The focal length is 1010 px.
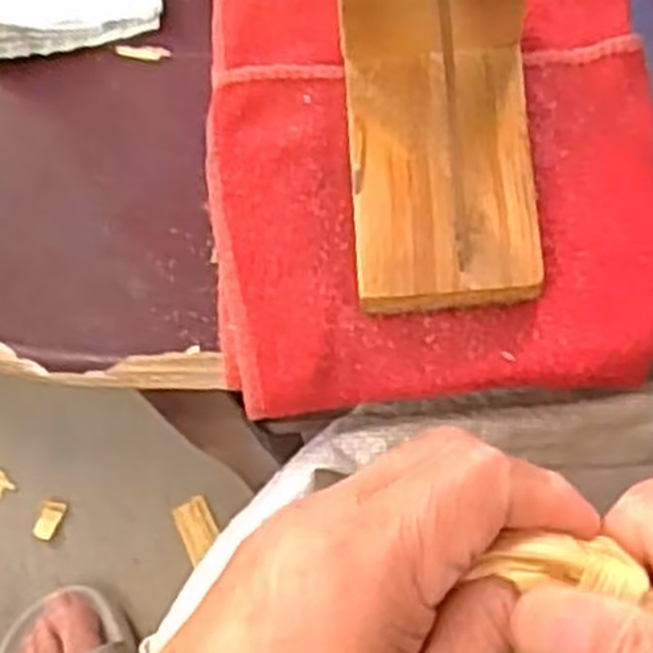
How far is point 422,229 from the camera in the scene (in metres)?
0.33

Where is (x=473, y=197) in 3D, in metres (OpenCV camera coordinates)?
(0.049, -0.042, 0.335)

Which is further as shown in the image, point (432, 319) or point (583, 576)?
point (432, 319)

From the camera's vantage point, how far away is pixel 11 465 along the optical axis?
31.79 inches

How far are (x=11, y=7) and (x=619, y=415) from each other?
0.871 ft

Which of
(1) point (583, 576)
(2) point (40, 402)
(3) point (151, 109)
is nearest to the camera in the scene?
(1) point (583, 576)

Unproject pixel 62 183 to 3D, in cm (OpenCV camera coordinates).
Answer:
(-9.3, -5.0, 37.8)

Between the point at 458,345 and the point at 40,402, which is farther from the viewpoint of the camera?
the point at 40,402

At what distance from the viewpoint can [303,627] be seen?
8.23 inches

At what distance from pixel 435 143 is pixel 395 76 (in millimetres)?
29

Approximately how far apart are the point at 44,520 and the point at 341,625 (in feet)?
2.05

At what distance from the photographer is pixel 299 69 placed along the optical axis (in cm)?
37.6

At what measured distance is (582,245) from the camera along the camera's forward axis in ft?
1.12

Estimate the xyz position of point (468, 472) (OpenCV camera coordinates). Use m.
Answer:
(0.033, 0.034, 0.230)

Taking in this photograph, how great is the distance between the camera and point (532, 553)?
24.0 cm

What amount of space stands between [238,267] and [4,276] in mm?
83

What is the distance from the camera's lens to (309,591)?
21.1 centimetres

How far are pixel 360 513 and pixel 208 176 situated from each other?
0.18m

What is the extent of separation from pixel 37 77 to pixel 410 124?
0.477 feet

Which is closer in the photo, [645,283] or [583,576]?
[583,576]

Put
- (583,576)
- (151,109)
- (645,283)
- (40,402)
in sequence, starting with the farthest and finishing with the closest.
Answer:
(40,402)
(151,109)
(645,283)
(583,576)

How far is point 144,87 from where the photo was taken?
15.39 inches

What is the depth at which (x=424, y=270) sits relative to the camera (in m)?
0.33
